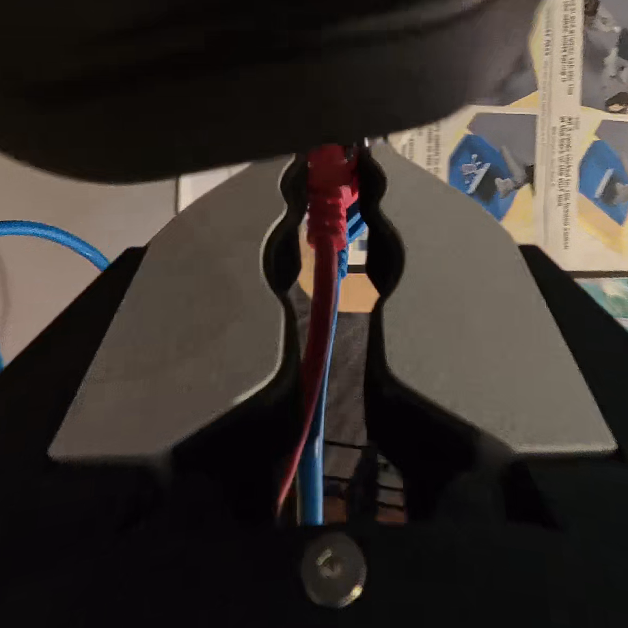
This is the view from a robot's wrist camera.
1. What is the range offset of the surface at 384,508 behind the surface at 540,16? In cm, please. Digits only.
246.0
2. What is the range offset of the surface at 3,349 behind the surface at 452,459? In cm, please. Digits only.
29.8
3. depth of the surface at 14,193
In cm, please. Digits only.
35.0
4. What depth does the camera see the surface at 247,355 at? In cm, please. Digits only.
8.0
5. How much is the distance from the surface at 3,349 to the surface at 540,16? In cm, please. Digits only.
48.9
